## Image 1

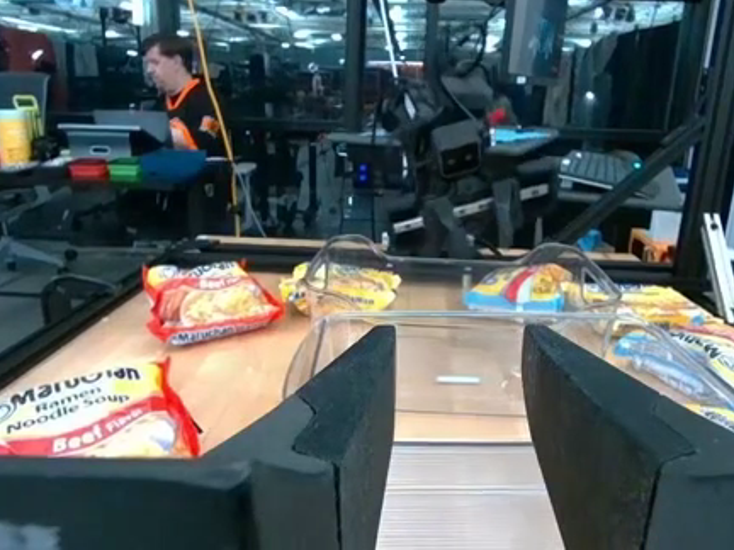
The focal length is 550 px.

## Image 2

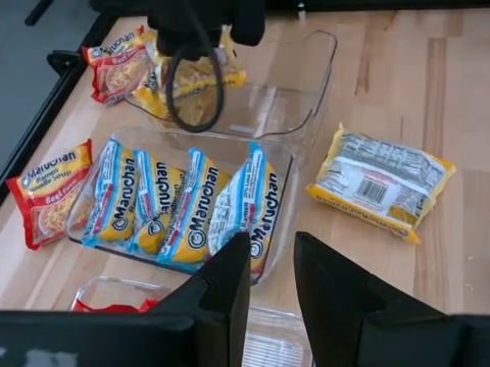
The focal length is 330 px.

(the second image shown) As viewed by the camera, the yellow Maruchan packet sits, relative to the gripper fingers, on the right.
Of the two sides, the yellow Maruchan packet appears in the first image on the left.
